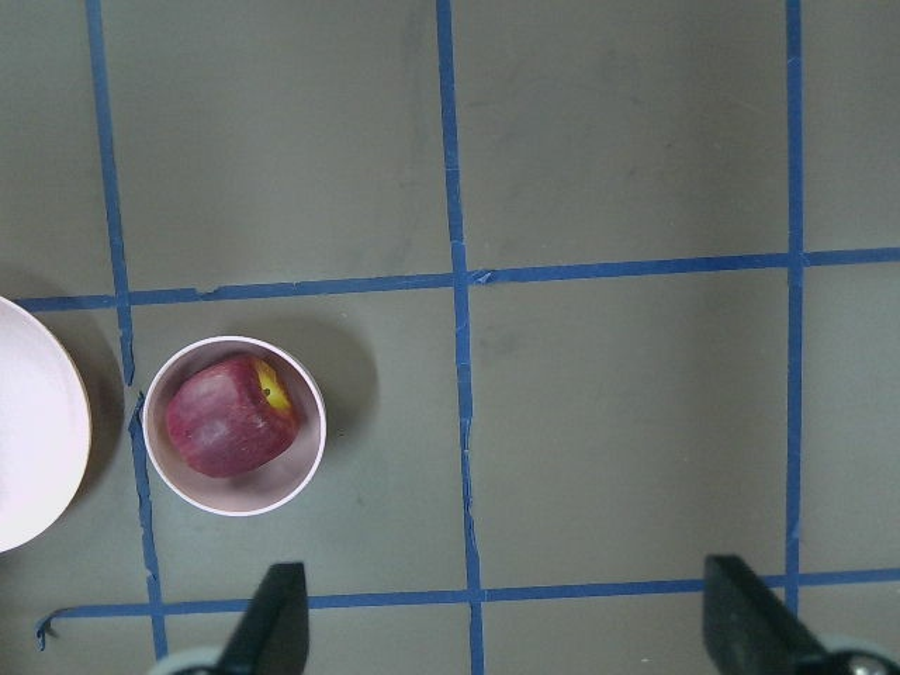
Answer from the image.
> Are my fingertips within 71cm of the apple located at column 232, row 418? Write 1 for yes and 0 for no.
1
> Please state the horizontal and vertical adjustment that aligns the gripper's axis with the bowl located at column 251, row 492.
15.0cm left and 7.4cm down
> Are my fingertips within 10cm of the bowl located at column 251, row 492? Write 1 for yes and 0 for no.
0
